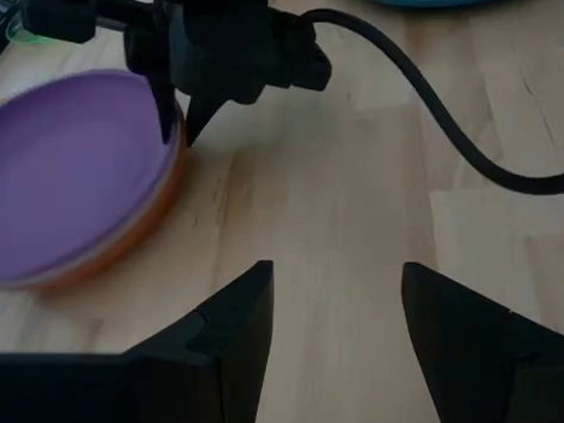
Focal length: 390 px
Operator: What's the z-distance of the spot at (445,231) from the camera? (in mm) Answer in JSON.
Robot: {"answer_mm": 219}
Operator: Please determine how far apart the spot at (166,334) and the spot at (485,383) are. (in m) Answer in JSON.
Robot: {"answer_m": 0.055}
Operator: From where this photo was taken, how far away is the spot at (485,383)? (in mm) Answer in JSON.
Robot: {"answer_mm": 64}
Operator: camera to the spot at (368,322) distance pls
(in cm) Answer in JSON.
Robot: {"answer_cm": 20.6}
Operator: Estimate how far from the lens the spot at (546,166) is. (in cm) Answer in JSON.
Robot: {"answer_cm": 22.1}
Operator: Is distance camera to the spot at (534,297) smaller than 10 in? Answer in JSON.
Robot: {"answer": true}
